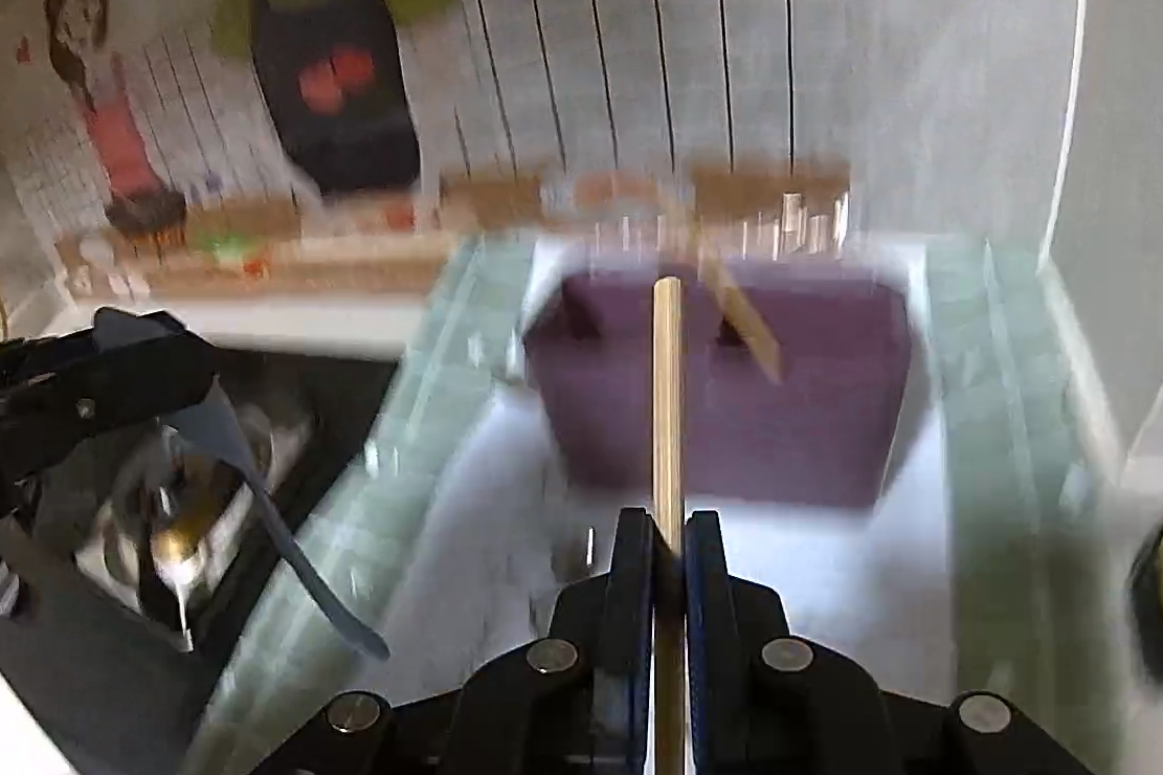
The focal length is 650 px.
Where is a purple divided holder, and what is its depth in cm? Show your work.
Location: (808, 437)
Opposite edges: (527, 363), (903, 392)
Apparent span = √((903 - 527)² + (392 - 363)²) = 377 px
Physical span ≈ 17.7 cm
Distance = focal length · physical span / apparent span = 650 · 17.7 / 377 = 30.5 cm
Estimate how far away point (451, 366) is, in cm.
43.7
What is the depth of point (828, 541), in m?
0.322
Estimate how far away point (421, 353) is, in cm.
43.9
